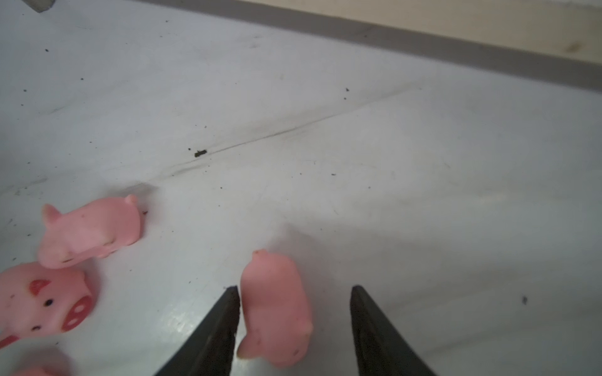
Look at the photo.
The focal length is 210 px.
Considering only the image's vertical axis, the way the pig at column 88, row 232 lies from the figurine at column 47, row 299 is up.
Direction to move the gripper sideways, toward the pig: left.
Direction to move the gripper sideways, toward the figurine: left.
